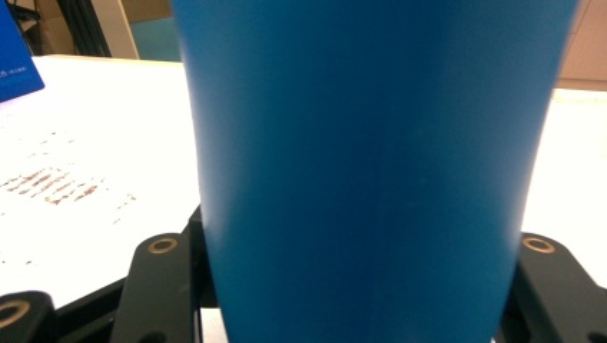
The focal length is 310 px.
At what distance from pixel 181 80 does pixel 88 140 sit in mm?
166

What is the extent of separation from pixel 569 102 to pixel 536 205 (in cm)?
18.8

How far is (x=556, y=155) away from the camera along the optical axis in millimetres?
213

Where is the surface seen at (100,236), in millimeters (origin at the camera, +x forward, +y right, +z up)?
(167, -109, -36)

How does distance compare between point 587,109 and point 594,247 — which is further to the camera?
point 587,109

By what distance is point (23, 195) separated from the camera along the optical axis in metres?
0.20

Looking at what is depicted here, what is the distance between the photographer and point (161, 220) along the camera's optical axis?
0.17 m

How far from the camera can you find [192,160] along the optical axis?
0.23m

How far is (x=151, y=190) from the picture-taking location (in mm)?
200

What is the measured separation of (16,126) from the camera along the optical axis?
0.30 m

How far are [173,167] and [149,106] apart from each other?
14.1 centimetres

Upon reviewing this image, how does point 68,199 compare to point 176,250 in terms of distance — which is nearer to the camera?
point 176,250

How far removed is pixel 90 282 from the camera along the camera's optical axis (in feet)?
0.47

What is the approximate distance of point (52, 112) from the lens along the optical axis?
32.5 cm

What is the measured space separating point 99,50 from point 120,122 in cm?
111.6

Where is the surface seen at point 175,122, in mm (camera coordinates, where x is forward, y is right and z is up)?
(288, -119, 45)

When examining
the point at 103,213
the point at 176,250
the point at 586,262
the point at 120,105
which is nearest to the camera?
the point at 176,250
